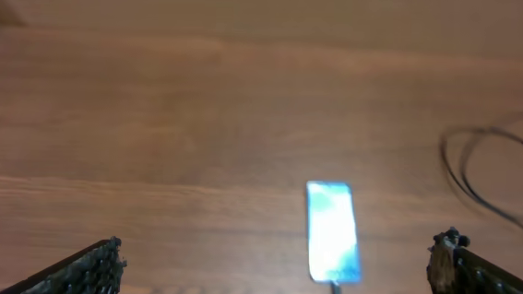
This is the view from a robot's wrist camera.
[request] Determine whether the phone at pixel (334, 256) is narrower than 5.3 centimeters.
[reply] Nope.
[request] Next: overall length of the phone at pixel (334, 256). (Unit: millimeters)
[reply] 162 millimeters.
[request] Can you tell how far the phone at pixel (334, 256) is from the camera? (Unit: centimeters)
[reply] 46.3 centimeters.
